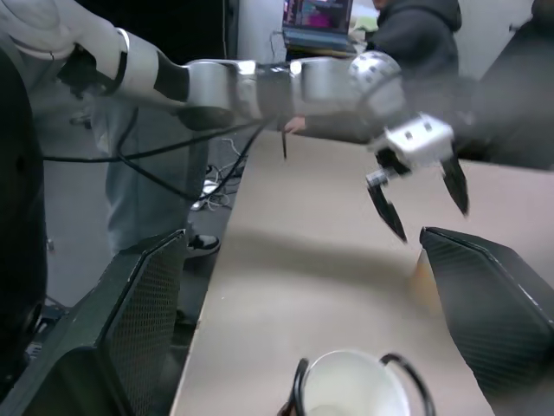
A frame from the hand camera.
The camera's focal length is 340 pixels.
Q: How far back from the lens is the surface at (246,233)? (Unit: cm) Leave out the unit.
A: 47.9
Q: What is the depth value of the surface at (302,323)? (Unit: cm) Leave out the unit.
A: 38.3
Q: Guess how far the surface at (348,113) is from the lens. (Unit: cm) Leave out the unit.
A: 37.1
